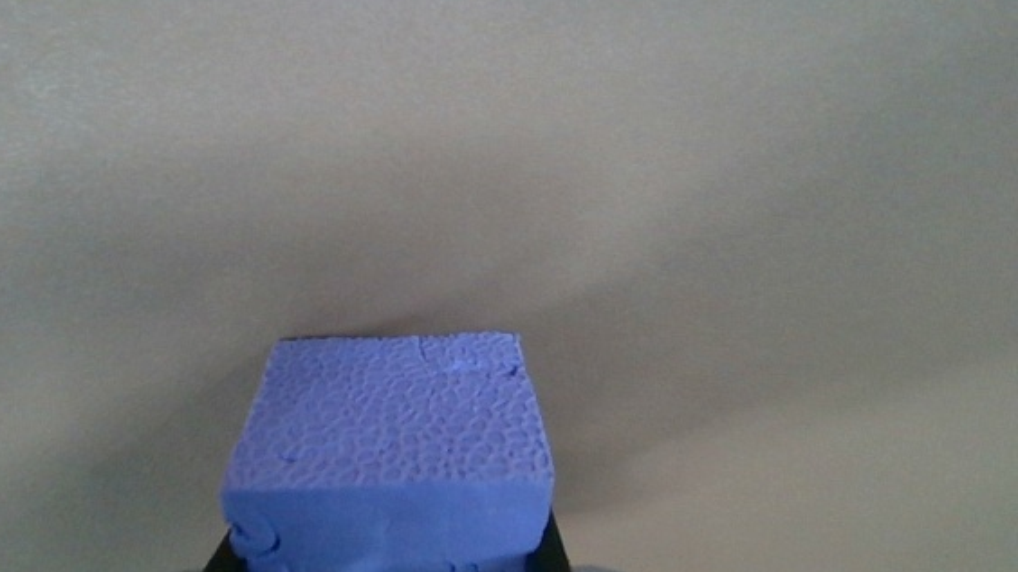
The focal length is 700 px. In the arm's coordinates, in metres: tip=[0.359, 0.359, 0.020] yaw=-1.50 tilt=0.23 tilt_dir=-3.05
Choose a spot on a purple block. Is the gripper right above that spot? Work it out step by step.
Purple block: pixel (387, 468)
Going straight down, the gripper lands at: (398, 525)
Offset right in the image ≈ -0.001 m
Offset up in the image ≈ 0.035 m
Image right, in the arm's axes = (cos(yaw), sin(yaw)) = (cos(-1.50), sin(-1.50)) = (0.071, -0.997)
Image up, in the arm's axes = (-sin(yaw), cos(yaw)) = (0.997, 0.071)
Move = offset right × image right + offset up × image up = -0.001 × (0.071, -0.997) + 0.035 × (0.997, 0.071) = (0.035, 0.003) m
New position = tip + move = (0.359, 0.359) + (0.035, 0.003) = (0.394, 0.362) m
Distance to move = √(0.035² + 0.003²) = 0.035 m
Lined up (within 0.02 m)? 0.035 ≥ 0.02, so no
